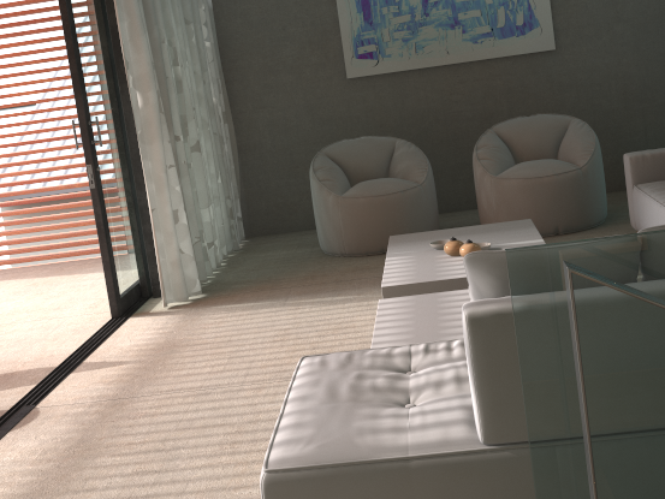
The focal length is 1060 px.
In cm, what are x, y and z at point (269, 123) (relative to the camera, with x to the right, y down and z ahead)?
(-53, -107, 893)

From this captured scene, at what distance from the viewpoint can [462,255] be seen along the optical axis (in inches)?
228

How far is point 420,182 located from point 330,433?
479 centimetres

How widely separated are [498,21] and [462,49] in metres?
0.37

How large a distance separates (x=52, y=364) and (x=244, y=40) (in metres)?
3.85

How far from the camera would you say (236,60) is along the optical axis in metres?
8.85

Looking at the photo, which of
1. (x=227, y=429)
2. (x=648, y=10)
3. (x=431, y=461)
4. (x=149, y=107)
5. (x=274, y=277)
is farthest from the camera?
(x=648, y=10)

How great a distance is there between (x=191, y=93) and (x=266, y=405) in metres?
3.63

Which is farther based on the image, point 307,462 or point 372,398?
point 372,398

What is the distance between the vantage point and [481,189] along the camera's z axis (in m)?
7.59

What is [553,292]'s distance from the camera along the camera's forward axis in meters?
2.33

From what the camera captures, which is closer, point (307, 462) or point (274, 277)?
point (307, 462)

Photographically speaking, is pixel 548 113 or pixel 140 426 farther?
pixel 548 113

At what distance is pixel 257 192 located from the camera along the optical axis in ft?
29.7

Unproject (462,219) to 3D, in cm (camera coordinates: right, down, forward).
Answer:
(104, -24, 854)

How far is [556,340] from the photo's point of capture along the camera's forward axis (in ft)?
7.71

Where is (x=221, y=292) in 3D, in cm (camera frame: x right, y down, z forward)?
(-73, 28, 706)

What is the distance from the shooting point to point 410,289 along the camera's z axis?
5427mm

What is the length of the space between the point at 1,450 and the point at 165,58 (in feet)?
10.7

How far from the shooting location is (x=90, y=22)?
687 cm

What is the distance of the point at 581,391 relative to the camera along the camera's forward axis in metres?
2.13

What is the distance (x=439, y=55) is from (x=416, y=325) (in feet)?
14.8

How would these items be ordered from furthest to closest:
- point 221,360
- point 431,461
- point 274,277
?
point 274,277
point 221,360
point 431,461
